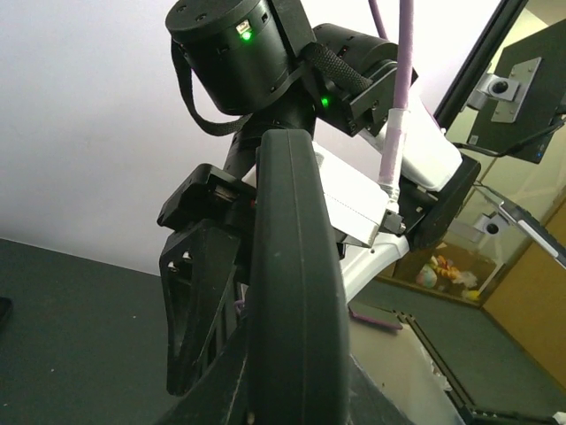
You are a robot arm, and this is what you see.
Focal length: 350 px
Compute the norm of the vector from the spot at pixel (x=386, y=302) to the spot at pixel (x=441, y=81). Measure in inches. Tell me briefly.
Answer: distance from the spot at pixel (x=386, y=302) to the spot at pixel (x=441, y=81) is roughly 95.1 inches
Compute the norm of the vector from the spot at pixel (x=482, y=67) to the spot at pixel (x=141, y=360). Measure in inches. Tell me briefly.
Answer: distance from the spot at pixel (x=482, y=67) to the spot at pixel (x=141, y=360) is roughly 30.1 inches
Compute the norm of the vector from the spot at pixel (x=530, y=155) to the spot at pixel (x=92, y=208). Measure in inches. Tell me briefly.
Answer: distance from the spot at pixel (x=530, y=155) to the spot at pixel (x=92, y=208) is roughly 29.4 inches
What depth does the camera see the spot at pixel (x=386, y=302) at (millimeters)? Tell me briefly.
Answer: From the viewpoint of this photo, the spot at pixel (x=386, y=302) is 2807 millimeters away.
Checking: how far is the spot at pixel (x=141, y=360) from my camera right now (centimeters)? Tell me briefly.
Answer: The camera is separated from the spot at pixel (x=141, y=360) by 49.3 centimeters.
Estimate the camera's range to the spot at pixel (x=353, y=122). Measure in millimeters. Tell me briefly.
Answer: Looking through the camera, the spot at pixel (x=353, y=122) is about 236 millimeters away.
